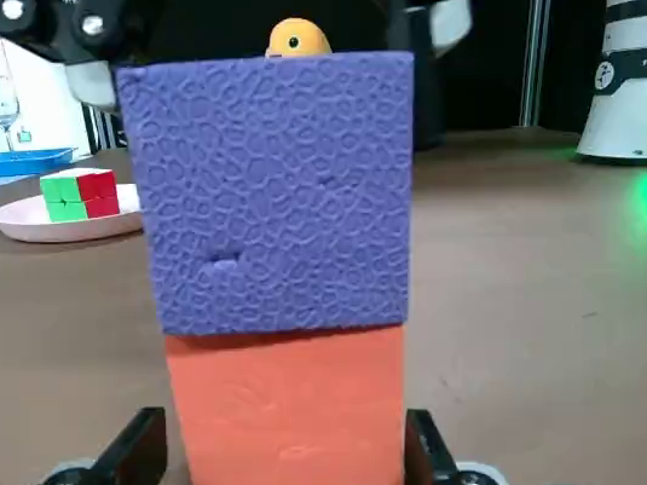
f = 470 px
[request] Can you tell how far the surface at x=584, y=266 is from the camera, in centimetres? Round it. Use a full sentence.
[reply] The distance between the lens and the surface at x=584, y=266 is 31 centimetres.
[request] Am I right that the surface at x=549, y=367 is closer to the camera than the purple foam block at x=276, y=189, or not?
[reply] no
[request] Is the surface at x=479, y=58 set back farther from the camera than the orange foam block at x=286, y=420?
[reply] yes
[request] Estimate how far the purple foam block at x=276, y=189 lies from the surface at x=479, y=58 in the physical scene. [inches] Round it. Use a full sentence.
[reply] The 3D distance between the surface at x=479, y=58 and the purple foam block at x=276, y=189 comes to 53 inches.
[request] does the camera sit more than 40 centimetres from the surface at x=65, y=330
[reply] no
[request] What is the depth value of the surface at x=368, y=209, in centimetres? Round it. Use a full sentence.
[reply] The camera sees the surface at x=368, y=209 at a depth of 11 centimetres.
